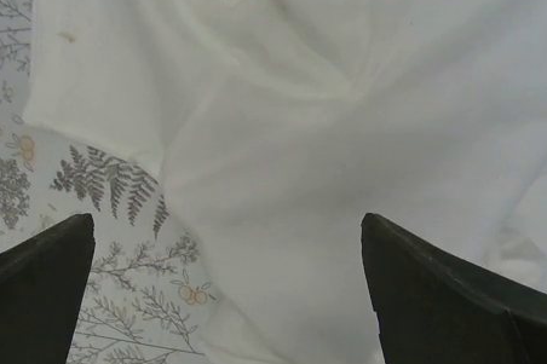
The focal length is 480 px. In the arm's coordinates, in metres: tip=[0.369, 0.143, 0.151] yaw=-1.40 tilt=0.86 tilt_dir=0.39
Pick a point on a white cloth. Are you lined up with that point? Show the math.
White cloth: at (317, 47)
Spot straight below the gripper: (286, 188)
Offset right in the image ≈ 0.018 m
Offset up in the image ≈ 0.082 m
Image right, in the arm's axes = (cos(yaw), sin(yaw)) = (cos(-1.40), sin(-1.40)) = (0.170, -0.985)
Image up, in the arm's axes = (-sin(yaw), cos(yaw)) = (0.985, 0.170)
Move = offset right * image right + offset up * image up = 0.018 * (0.170, -0.985) + 0.082 * (0.985, 0.170) = (0.084, -0.004) m
Goal = tip + move = (0.369, 0.143) + (0.084, -0.004) = (0.453, 0.139) m
Length of the move = sqrt(0.084^2 + (-0.004)^2) = 0.084 m
Lined up (within 0.02 m)? 0.084 >= 0.02, so no
